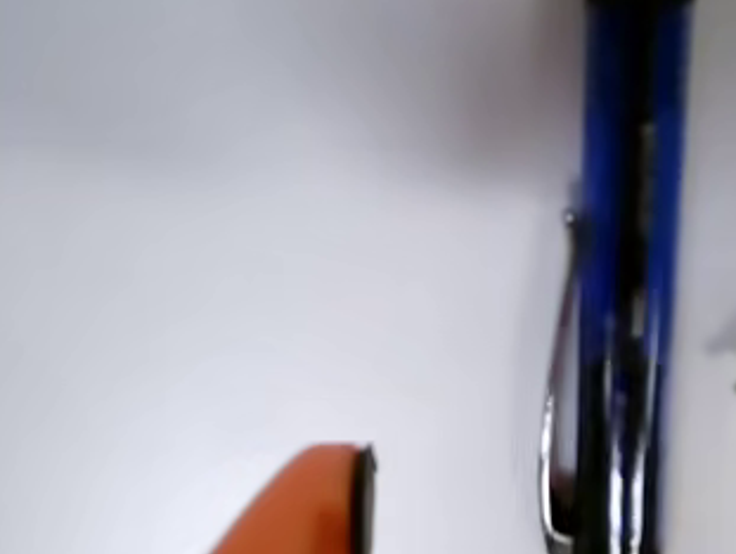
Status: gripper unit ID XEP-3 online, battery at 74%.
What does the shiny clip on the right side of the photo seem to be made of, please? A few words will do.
Shiny, silvery metal
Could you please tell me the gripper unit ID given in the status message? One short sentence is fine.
The gripper unit ID is XEP-3.
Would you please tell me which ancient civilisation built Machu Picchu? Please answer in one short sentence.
Machu Picchu was built by the Inca civilisation.
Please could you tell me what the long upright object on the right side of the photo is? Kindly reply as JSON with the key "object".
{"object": "pen"}
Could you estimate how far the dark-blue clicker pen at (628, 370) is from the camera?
3.4 in
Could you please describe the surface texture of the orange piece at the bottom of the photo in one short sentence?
The orange piece looks smooth and plain, with no printed pattern visible.
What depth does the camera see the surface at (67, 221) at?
3.7 in
